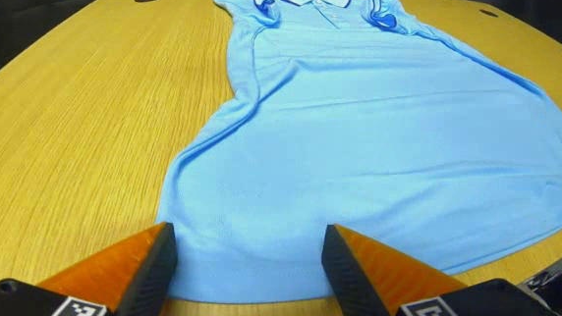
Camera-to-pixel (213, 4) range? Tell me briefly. Approximately 0.458m.
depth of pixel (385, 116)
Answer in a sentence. Its depth is about 0.246m.
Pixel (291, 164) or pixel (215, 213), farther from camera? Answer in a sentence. I think pixel (291, 164).
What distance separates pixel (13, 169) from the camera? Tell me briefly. 0.168m or so.
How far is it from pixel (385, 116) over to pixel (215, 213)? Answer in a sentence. They're about 0.160m apart.
